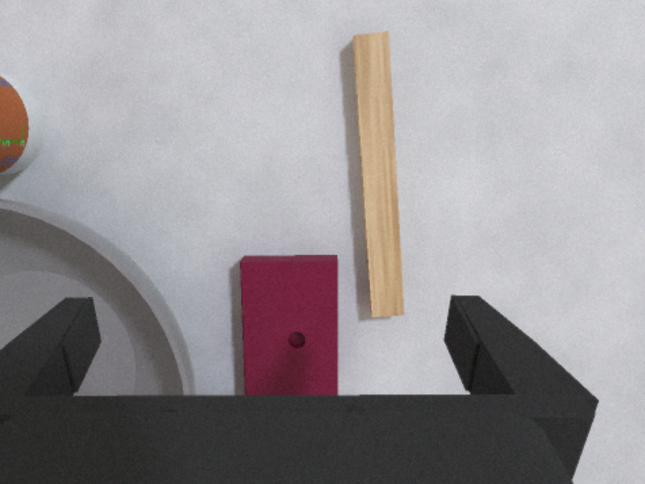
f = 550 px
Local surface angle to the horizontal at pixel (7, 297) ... 0 deg
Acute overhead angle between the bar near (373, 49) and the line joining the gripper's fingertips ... 85 deg
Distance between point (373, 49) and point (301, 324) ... 12 cm
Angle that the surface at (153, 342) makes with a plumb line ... 58 deg
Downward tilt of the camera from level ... 80 deg
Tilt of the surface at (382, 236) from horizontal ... 0 deg
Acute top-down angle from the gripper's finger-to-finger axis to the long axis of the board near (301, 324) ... 89 deg
